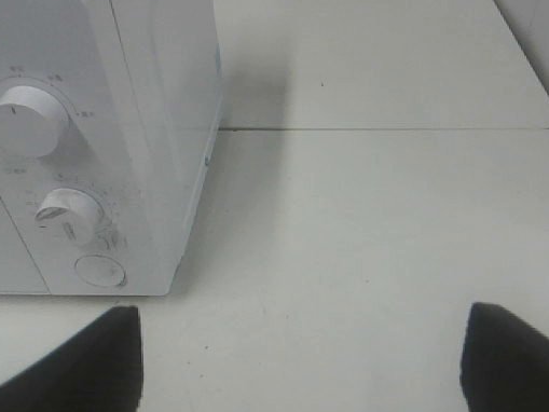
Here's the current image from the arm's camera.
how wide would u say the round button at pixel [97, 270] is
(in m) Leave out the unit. 0.035
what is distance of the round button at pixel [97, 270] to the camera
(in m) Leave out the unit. 0.398
